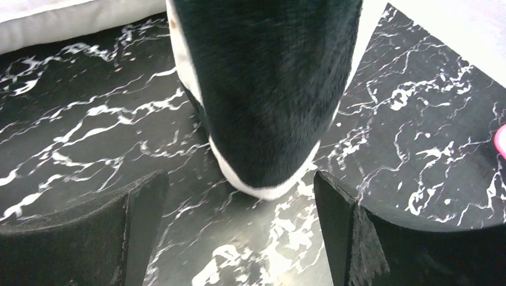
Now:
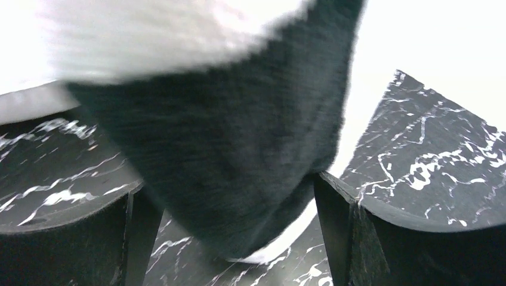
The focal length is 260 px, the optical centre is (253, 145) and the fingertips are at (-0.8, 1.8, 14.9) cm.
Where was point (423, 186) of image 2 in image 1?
[401, 108]
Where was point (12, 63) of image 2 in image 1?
out of view
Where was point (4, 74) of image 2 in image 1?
out of view
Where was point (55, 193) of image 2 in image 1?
[94, 107]
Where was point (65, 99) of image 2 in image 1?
[91, 22]
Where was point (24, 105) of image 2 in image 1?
[55, 25]
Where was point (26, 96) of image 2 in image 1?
[59, 16]
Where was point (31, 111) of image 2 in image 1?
[60, 32]
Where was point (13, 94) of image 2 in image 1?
[48, 13]
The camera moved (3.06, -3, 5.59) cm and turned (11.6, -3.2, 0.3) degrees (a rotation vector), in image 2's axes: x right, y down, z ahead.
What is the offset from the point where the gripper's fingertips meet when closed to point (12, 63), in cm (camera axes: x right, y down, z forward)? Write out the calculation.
Same point in image 1: out of view, so can't triangulate
Depth ≈ 23.2 cm
Right of the camera ≈ -21.9 cm
Down from the camera ≈ -7.5 cm
From the fingertips = (right, down, depth) - fingertips = (-21.9, -7.5, 23.2) - (-0.8, 1.8, 14.9) = (-21.1, -9.3, 8.3) cm
Between the fingers? no
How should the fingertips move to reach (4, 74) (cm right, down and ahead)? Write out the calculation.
Same point in image 1: out of view, so can't triangulate
Depth ≈ 23.3 cm
Right of the camera ≈ -22.6 cm
Down from the camera ≈ -6.5 cm
From the fingertips = (right, down, depth) - fingertips = (-22.6, -6.5, 23.3) - (-0.8, 1.8, 14.9) = (-21.8, -8.3, 8.4) cm
Between the fingers? no
